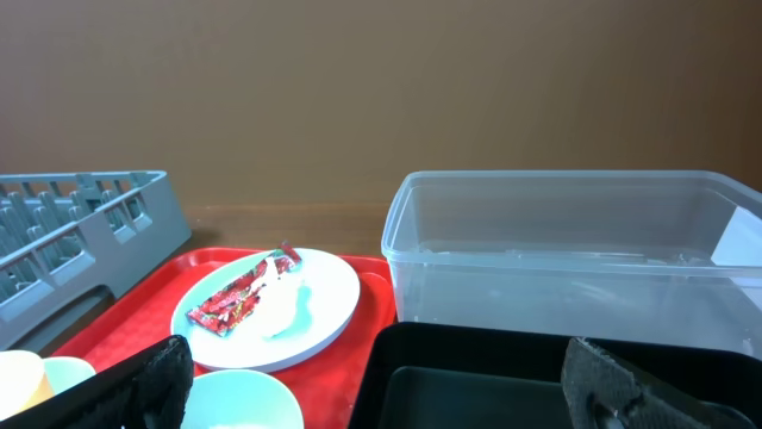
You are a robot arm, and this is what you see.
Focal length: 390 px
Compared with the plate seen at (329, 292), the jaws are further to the right in the image.
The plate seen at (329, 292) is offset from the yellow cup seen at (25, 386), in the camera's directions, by 6.1 inches right, 0.7 inches up and 7.4 inches forward.
